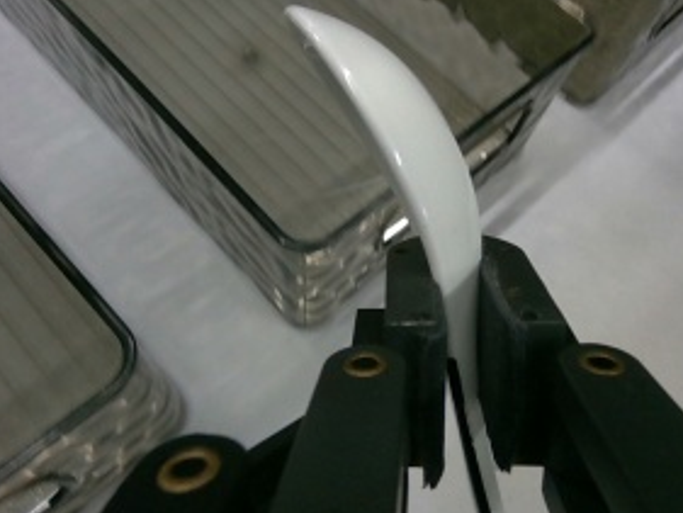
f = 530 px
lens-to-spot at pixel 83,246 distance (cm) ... 22.6
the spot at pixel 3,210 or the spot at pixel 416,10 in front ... spot at pixel 3,210
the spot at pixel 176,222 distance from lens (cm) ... 23.3
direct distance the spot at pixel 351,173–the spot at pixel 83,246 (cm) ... 11.5
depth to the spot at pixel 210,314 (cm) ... 21.7
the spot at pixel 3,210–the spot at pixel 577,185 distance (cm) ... 25.5
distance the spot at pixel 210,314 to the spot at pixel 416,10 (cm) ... 18.0
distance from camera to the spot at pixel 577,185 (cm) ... 25.3
